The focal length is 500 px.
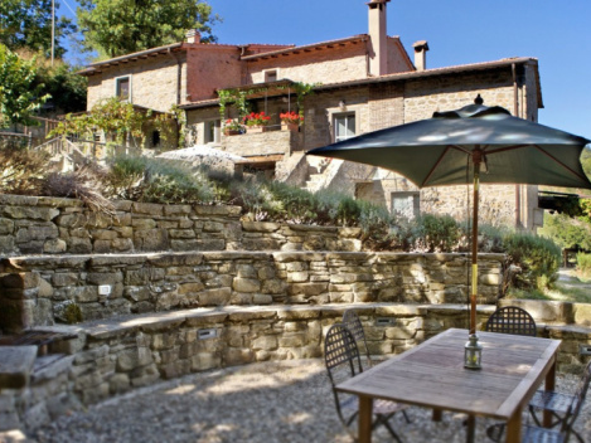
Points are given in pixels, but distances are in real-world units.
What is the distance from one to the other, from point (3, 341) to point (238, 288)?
258 centimetres

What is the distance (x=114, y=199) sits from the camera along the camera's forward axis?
6.12m

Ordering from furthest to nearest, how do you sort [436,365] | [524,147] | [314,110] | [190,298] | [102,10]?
[102,10], [314,110], [190,298], [524,147], [436,365]

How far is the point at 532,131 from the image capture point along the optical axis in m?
3.05

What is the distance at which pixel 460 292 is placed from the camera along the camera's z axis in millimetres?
6324

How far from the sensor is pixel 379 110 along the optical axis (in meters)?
15.0

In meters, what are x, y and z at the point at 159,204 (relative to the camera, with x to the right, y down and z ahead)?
(-1.71, -0.21, 6.41)

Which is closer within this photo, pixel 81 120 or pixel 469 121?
pixel 469 121

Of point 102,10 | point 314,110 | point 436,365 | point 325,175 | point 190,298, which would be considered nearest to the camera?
point 436,365

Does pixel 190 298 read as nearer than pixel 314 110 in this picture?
Yes

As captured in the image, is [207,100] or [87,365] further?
[207,100]

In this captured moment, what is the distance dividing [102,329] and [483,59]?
1261 cm

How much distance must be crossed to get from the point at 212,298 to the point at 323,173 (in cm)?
830

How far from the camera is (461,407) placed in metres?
2.41

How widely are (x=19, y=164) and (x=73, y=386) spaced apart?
3269 mm

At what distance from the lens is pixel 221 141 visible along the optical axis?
16.8 meters

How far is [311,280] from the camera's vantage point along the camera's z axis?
630 cm

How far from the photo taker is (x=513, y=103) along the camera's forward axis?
12806mm

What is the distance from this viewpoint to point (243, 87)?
55.8ft

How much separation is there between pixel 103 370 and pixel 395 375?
2.51m

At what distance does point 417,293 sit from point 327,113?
1060cm

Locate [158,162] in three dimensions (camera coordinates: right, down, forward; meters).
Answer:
(-1.92, -0.82, 7.17)

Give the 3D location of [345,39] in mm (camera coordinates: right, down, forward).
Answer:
(1724, -6181, 16878)
